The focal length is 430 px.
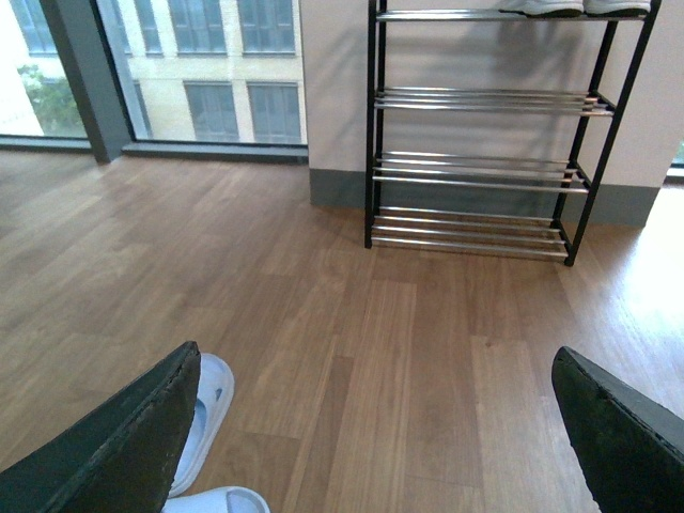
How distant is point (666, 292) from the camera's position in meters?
0.942

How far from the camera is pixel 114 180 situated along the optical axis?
1.527m

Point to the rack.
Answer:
(486, 160)

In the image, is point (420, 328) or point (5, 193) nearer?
point (420, 328)

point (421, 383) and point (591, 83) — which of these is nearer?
point (421, 383)

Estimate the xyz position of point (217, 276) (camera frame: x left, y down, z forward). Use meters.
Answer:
(0.296, 0.035, 1.009)

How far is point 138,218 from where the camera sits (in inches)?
49.81

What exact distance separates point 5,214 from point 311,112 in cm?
98.9

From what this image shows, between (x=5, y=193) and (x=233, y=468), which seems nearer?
(x=233, y=468)

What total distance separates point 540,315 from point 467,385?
268 mm

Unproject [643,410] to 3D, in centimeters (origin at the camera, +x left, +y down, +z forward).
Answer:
(-5.4, 2.7, 7.6)

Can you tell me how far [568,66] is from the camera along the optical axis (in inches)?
38.24

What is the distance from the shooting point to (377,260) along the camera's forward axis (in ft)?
3.494

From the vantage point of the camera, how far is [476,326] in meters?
0.855

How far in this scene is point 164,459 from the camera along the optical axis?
0.083 meters

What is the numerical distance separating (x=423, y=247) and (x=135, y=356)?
71.7 cm

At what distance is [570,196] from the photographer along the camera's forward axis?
1.160 metres

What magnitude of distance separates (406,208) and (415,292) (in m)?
0.376

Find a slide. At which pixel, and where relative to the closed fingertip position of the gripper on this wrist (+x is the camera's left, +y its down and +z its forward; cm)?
[205,410], offset (22.1, 21.1, 56.0)
